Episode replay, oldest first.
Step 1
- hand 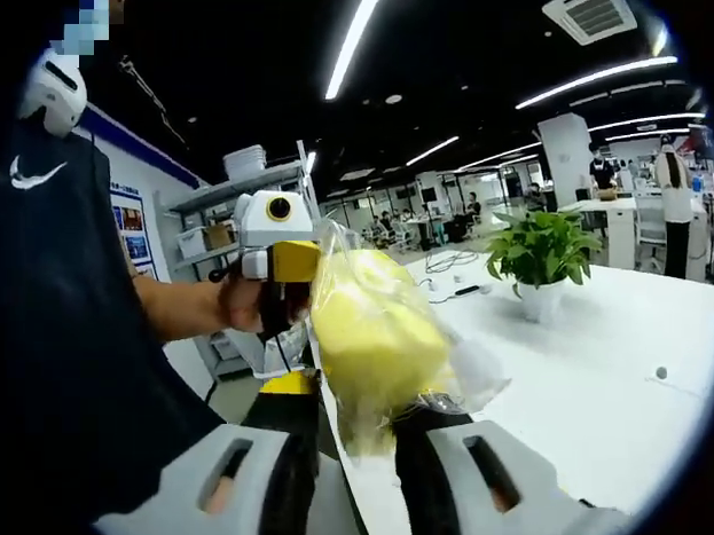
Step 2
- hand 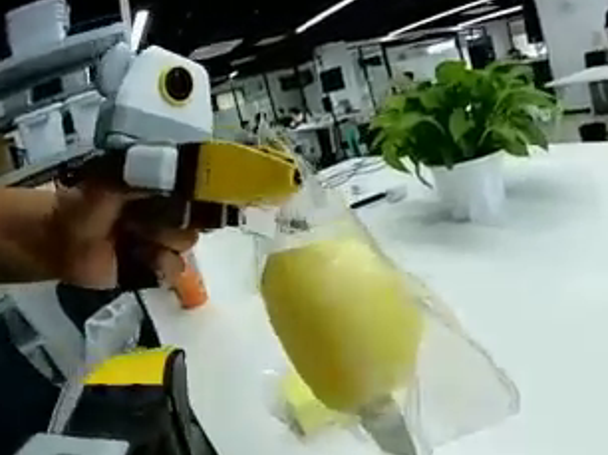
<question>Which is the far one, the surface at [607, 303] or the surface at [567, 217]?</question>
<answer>the surface at [567, 217]</answer>
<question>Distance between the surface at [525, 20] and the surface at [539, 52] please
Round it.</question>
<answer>roughly 0.5 m</answer>
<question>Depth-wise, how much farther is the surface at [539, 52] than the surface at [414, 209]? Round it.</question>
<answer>roughly 3.7 m</answer>
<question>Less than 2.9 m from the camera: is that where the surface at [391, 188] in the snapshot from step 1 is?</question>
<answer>no</answer>
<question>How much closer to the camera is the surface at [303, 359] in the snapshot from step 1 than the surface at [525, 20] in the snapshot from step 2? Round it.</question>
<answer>3.6 m</answer>
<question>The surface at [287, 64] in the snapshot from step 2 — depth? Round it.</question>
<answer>roughly 5.7 m</answer>
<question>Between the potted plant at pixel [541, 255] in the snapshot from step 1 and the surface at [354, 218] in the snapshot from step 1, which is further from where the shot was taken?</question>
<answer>the surface at [354, 218] in the snapshot from step 1</answer>
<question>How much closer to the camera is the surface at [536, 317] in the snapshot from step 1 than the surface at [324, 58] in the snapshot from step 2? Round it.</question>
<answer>4.9 m</answer>
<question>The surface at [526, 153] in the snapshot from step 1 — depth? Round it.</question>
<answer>roughly 4.2 m</answer>
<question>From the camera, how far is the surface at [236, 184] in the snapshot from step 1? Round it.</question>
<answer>roughly 1.8 m</answer>
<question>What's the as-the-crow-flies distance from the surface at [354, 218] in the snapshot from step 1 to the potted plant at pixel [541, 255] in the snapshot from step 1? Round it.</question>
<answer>roughly 5.3 m</answer>
